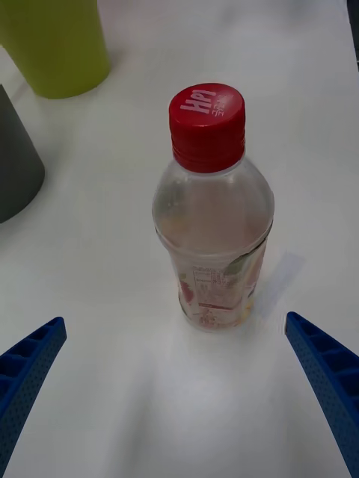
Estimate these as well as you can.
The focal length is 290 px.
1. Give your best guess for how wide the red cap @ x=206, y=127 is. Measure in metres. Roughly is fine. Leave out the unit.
0.03
